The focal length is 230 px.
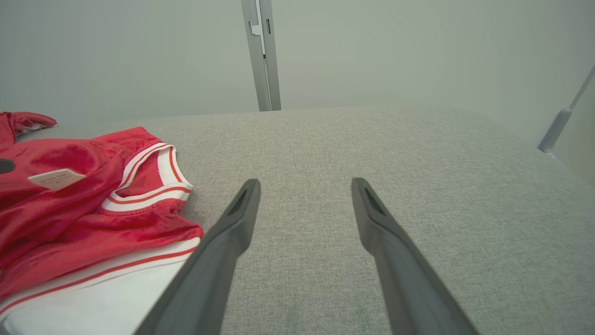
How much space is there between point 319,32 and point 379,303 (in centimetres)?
62.6

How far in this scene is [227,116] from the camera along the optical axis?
1.363 feet

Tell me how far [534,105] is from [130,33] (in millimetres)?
1229

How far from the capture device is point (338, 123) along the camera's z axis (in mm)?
369

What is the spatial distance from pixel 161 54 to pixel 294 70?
0.368 metres

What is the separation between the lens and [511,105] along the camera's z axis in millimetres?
713

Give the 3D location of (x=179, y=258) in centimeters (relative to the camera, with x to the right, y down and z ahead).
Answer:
(-9.4, 7.4, 18.2)

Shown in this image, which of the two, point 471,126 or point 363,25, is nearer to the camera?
point 471,126

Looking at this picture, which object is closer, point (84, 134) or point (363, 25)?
point (84, 134)

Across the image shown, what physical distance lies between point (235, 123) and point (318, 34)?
0.383 m

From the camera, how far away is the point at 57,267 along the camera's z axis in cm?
15.5

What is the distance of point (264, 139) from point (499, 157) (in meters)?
0.312

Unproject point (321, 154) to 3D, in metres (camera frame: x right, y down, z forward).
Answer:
(0.034, -0.015, 0.297)

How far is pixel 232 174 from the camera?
26.9cm

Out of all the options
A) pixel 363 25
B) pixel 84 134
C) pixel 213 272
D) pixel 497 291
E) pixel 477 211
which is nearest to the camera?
pixel 213 272

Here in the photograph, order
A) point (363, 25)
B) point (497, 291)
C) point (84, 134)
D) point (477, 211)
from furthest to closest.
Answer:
1. point (363, 25)
2. point (84, 134)
3. point (477, 211)
4. point (497, 291)

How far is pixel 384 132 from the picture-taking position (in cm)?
34.2

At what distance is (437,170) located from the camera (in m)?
0.266

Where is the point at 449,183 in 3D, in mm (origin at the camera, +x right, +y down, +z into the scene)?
(169, 19, 249)

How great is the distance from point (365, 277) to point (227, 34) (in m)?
0.644

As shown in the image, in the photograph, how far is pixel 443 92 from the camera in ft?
2.258

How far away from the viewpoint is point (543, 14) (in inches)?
21.65
